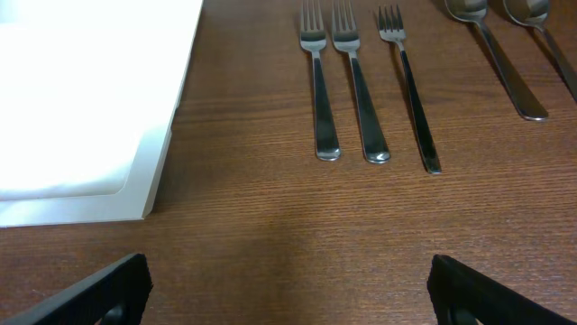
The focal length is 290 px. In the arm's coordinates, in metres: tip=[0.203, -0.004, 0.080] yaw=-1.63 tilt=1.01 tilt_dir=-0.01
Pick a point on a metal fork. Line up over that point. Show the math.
Metal fork: at (313, 37)
Going straight down, the gripper lands at: (298, 305)
Offset right in the image ≈ 0.020 m
Offset up in the image ≈ 0.246 m
Image right, in the arm's axes = (cos(yaw), sin(yaw)) = (cos(-1.63), sin(-1.63)) = (-0.059, -0.998)
Image up, in the arm's axes = (-sin(yaw), cos(yaw)) = (0.998, -0.059)
Move = offset right * image right + offset up * image up = 0.020 * (-0.059, -0.998) + 0.246 * (0.998, -0.059) = (0.244, -0.034) m
Goal = tip + move = (0.203, -0.004) + (0.244, -0.034) = (0.447, -0.038) m
Distance to move = sqrt(0.244^2 + (-0.034)^2) = 0.246 m
Already lined up (within 0.02 m)? 0.246 >= 0.02, so no
